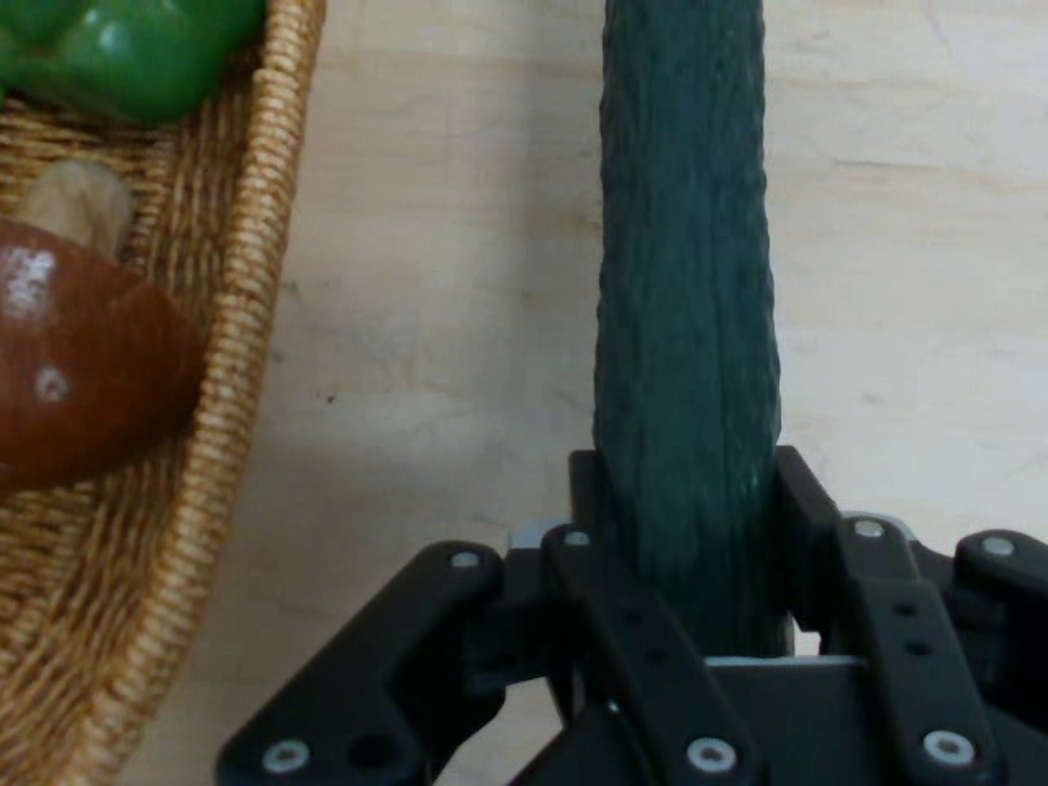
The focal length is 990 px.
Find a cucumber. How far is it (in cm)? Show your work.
Location: (685, 328)
Edge pixels: (598, 332), (773, 324)
Apparent span = sqrt((773 - 598)**2 + (332 - 324)**2) = 175 px
Physical span ~ 3.2 cm
Distance from the camera = focal length * physical span / apparent span = 990 * 3.2 / 175 = 18.1 cm
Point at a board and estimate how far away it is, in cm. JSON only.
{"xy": [442, 361], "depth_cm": 26.0}
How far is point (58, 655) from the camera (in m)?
0.232
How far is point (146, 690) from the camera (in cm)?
16.8
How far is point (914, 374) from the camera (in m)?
0.267
